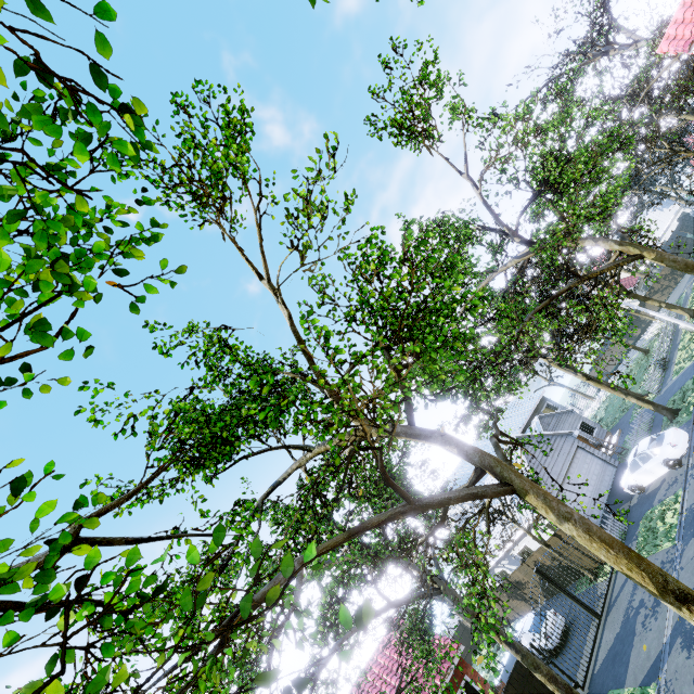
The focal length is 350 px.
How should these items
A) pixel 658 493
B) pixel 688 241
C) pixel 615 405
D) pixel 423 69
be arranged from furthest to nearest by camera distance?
pixel 688 241
pixel 615 405
pixel 658 493
pixel 423 69

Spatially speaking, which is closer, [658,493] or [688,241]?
[658,493]

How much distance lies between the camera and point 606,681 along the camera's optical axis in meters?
12.7

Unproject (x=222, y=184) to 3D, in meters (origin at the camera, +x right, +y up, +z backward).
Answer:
(-3.11, 4.07, -8.70)

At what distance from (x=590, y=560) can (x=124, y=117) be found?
2527 centimetres

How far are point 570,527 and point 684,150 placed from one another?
115ft

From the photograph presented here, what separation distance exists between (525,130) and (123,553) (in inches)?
534

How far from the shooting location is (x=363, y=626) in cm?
190

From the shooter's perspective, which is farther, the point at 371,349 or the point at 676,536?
the point at 676,536

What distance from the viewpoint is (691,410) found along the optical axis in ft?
62.5

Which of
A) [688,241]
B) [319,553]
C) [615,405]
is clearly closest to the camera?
[319,553]

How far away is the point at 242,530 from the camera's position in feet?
25.2

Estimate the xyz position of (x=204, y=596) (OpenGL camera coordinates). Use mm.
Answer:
(-856, -1500, -2082)

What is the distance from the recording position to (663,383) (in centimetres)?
2608

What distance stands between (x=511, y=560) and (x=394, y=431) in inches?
1075

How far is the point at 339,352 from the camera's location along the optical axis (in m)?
4.44

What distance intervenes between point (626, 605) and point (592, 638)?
2406 millimetres

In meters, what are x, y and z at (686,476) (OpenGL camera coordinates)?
(15.53, -5.92, -15.85)

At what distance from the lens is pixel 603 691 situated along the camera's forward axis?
12.6m

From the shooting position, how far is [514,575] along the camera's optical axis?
23766mm

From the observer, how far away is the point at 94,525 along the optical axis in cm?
234

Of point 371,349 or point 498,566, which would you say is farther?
point 498,566

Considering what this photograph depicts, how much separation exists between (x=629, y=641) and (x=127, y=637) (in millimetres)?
17561
